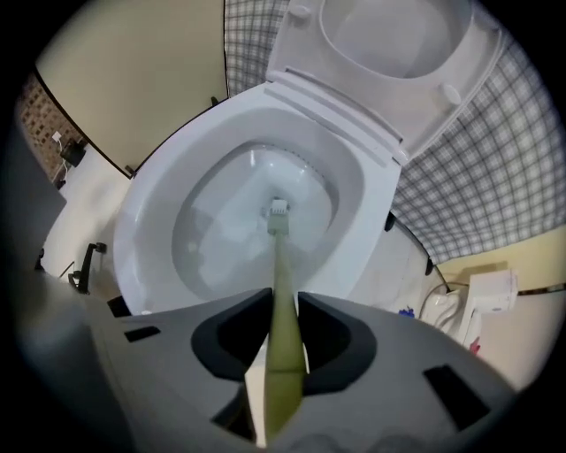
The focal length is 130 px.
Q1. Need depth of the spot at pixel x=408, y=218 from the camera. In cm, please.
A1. 59.9 cm

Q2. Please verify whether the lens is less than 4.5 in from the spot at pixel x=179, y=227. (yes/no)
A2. No

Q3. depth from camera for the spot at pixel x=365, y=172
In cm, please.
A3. 19.7 cm

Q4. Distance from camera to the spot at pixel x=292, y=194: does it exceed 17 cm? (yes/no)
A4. Yes

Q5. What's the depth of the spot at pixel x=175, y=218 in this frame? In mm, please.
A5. 187 mm

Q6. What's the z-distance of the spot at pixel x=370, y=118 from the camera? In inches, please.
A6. 7.8 in

